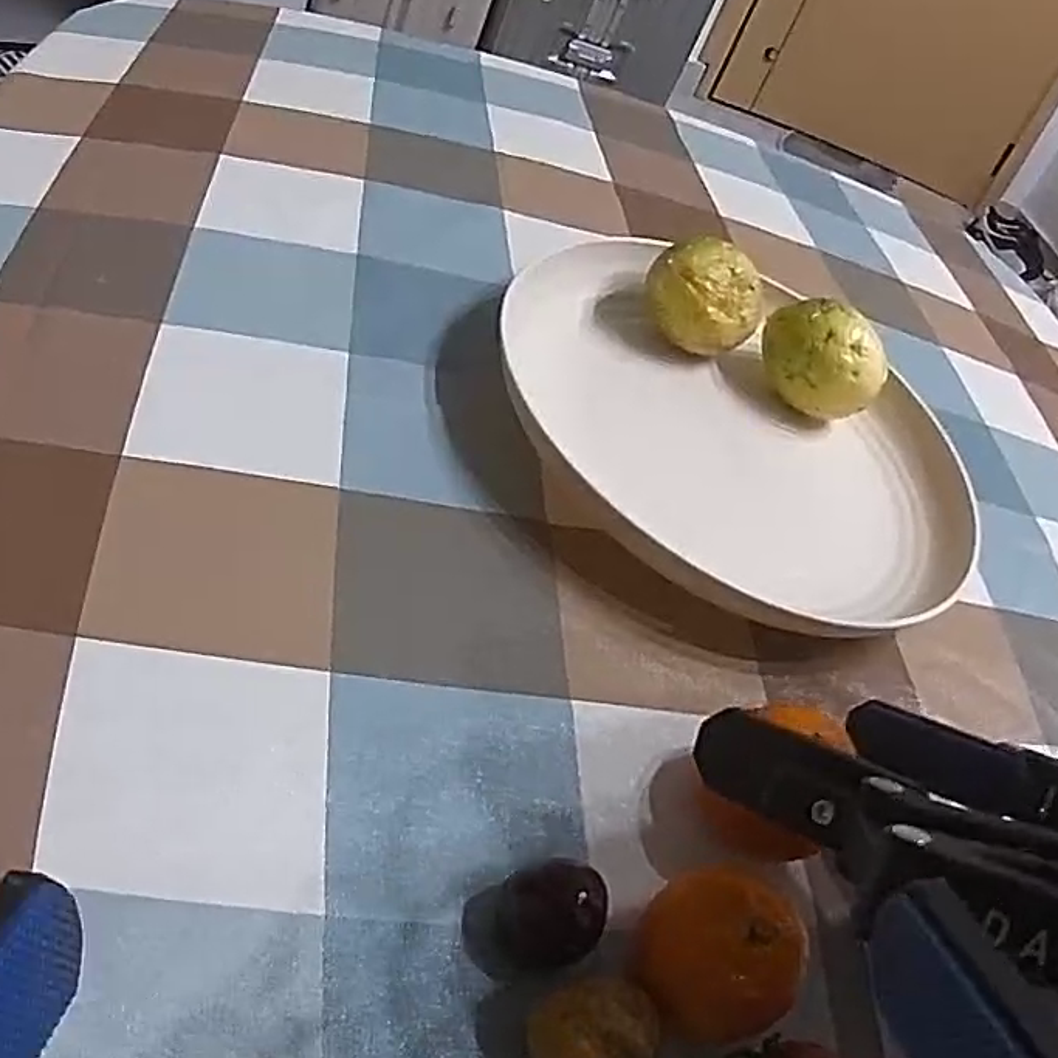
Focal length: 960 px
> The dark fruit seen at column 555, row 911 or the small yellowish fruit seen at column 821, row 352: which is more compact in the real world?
the dark fruit
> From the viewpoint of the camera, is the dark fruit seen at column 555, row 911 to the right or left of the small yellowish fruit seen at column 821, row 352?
left
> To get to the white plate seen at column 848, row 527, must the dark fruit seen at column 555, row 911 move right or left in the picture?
right
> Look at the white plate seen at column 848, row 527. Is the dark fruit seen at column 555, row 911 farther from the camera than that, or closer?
closer
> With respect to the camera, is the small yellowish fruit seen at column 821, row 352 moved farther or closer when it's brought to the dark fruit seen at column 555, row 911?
closer
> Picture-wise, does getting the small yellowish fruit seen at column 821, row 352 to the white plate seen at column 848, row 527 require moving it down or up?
down
